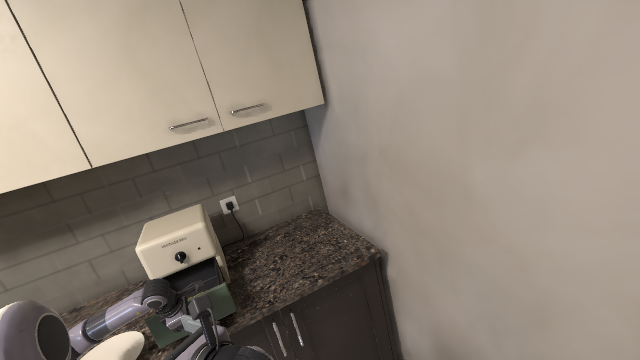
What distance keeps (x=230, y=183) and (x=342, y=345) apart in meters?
0.95

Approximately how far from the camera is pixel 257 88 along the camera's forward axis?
44.70 inches

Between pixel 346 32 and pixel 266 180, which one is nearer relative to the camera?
pixel 346 32

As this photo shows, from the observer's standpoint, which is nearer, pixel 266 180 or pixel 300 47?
pixel 300 47

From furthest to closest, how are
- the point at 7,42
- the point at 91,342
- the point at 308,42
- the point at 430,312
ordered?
the point at 308,42 > the point at 430,312 > the point at 7,42 > the point at 91,342

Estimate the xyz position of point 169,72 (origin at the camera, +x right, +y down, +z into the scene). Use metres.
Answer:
(-0.528, -0.377, 1.002)

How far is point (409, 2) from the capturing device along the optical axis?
705mm

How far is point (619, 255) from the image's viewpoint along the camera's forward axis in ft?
1.61

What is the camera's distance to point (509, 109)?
1.887 feet

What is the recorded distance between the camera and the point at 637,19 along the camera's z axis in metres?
0.38

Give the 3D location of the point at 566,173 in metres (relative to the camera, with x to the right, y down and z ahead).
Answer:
(0.450, -0.012, 0.522)

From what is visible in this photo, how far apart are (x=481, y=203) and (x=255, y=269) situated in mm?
953

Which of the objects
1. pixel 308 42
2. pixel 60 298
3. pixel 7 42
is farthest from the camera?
pixel 60 298

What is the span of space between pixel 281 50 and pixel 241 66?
0.576 feet

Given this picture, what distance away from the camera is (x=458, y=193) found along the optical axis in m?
0.77

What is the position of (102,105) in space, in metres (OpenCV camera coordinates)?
(-0.719, -0.246, 0.945)

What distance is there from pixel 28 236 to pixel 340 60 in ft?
4.84

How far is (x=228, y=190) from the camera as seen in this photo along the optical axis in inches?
59.04

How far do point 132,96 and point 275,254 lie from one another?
2.811 ft

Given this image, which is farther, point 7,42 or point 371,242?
point 371,242

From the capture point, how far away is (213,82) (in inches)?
41.98

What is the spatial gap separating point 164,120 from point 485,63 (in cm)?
100.1

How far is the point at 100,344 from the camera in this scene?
1023 mm
